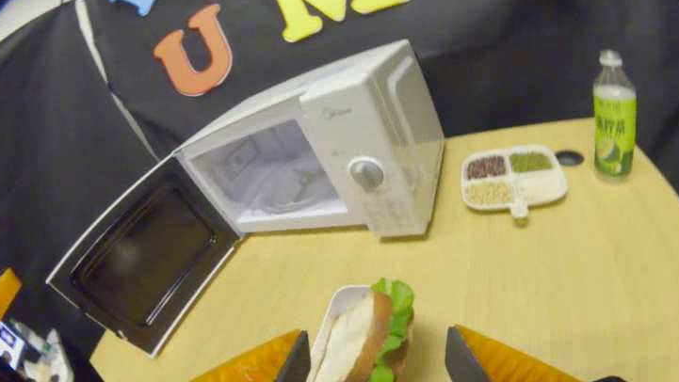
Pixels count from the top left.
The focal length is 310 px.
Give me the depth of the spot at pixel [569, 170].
Approximately 37.5 centimeters.
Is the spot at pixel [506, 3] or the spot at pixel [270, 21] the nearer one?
The spot at pixel [506, 3].
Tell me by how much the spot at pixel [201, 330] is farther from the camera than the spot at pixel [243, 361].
Approximately 31.0 centimeters.
